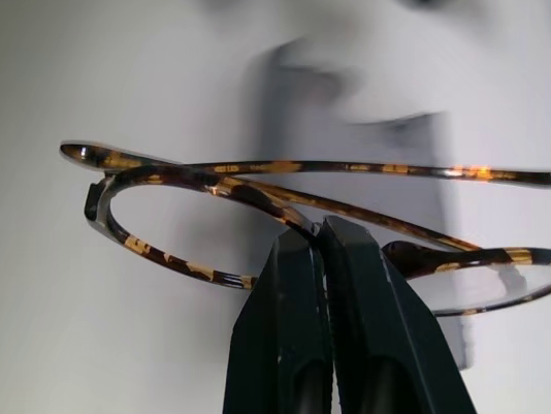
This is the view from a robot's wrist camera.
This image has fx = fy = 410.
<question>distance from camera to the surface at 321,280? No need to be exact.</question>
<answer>around 7 cm</answer>
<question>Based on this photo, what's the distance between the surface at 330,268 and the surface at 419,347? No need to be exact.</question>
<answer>around 2 cm</answer>
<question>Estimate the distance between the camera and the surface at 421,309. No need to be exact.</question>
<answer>around 7 cm</answer>
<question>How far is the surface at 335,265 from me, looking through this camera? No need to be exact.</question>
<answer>around 8 cm</answer>
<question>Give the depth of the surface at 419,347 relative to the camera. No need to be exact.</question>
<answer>around 6 cm</answer>
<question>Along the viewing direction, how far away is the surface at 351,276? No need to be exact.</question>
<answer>around 7 cm</answer>
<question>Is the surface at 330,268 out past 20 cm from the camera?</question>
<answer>no</answer>
